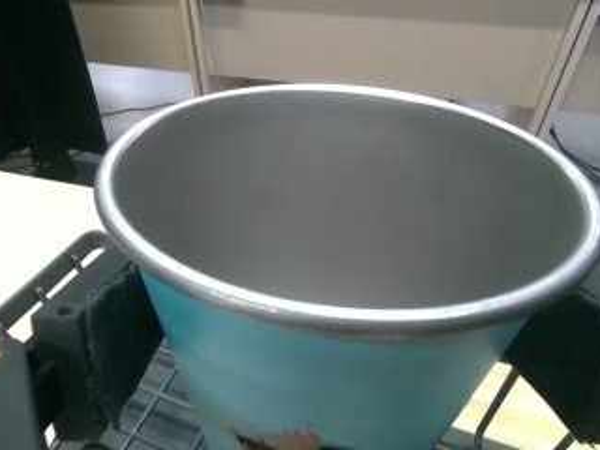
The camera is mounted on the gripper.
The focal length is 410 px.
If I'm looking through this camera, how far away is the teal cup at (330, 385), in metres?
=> 0.055
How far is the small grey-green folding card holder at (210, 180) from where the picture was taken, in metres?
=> no small grey-green folding card holder in view
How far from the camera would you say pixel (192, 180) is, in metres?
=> 0.096
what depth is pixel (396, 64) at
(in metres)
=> 1.313
